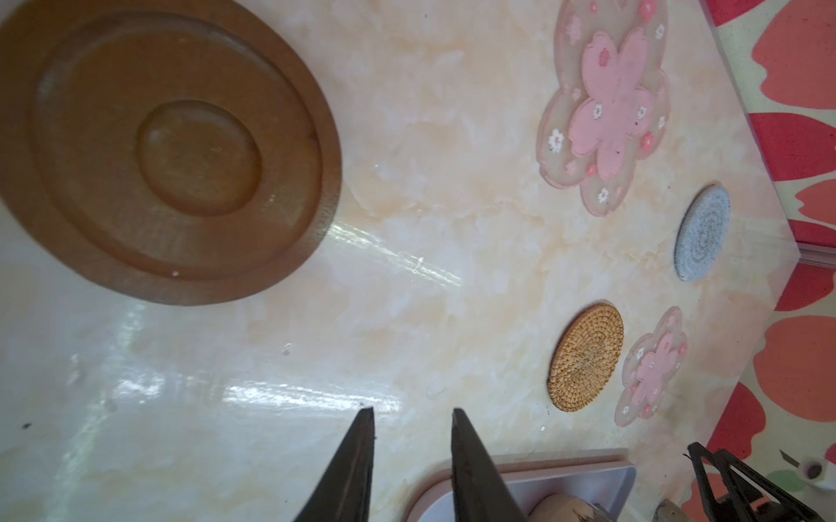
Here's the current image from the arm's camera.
How should I move, left or right, to get my gripper in line with the dark brown disc? Tell me briefly.
Answer:
Easy: left.
What's the approach distance from the fingertips to the dark brown disc (millimeters)? Tell me briefly.
Answer:
54 mm from the fingertips.
